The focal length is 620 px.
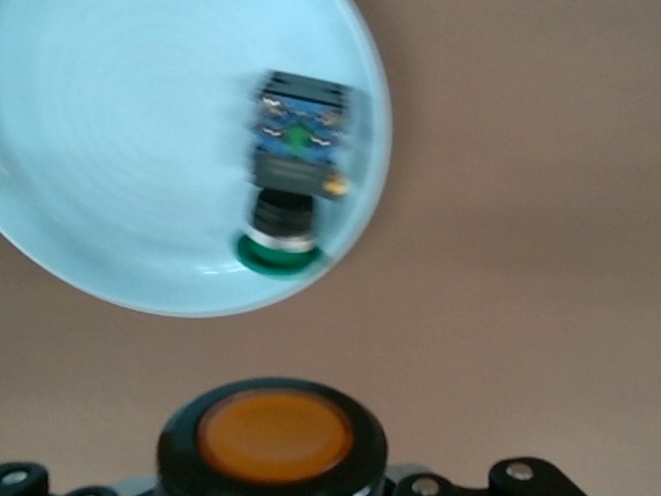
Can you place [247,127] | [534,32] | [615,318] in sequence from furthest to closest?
[615,318]
[247,127]
[534,32]

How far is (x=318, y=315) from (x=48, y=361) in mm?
155

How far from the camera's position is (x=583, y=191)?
26.3 centimetres

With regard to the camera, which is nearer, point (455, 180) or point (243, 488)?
point (243, 488)

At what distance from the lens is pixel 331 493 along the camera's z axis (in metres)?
0.090

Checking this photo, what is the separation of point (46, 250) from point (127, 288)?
0.040 m

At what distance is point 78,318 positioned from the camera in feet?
1.066

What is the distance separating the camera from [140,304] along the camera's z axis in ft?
0.958

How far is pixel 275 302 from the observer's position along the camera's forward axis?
30.9cm

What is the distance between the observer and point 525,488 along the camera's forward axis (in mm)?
115

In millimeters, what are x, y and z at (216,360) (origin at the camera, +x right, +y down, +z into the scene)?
(-60, 59, 332)

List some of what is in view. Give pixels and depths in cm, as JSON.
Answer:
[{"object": "blue-and-black switch", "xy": [294, 169], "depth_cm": 23.7}, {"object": "orange switch", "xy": [275, 442], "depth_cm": 10.1}]

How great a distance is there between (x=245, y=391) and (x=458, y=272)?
192mm

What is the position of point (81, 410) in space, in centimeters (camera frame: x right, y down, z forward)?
(-14.2, 9.3, 36.0)

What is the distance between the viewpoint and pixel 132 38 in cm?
24.3

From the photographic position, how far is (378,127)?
0.239 metres

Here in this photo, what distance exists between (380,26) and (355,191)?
0.067 metres

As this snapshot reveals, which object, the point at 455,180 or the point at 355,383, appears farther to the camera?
the point at 355,383
